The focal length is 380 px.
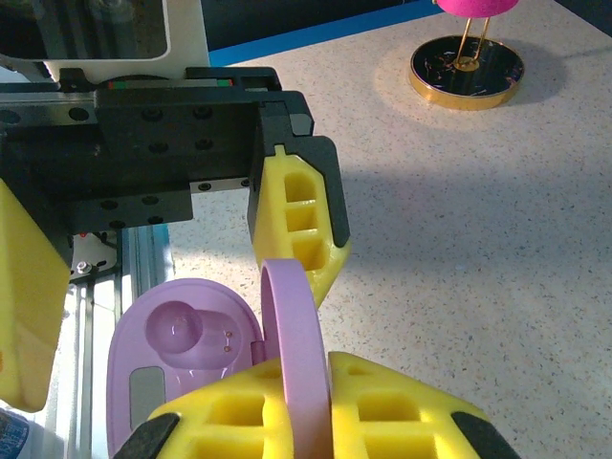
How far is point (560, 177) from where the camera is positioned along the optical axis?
1.410ft

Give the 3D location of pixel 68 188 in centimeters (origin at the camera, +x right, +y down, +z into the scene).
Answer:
(-9.1, -1.7, 14.2)

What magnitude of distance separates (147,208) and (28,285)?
0.188ft

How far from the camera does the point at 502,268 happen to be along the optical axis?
0.37 meters

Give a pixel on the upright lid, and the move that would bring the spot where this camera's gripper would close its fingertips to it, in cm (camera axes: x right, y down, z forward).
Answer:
[292,326], offset (-0.4, -1.7, -2.1)

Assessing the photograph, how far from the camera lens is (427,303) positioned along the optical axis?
0.36 metres

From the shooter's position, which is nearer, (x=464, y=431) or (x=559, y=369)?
(x=464, y=431)

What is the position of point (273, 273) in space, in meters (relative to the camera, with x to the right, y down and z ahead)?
(-0.007, 0.009, 0.082)

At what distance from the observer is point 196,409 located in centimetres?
6.4

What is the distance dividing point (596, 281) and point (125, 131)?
41.7 centimetres

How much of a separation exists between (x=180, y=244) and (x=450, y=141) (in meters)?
0.35

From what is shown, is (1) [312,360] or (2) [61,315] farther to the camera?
(2) [61,315]

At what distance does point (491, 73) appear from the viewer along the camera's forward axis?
513 millimetres

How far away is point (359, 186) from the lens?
445 mm

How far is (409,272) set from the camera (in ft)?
1.24

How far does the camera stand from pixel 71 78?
0.12 meters

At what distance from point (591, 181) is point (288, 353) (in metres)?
0.49
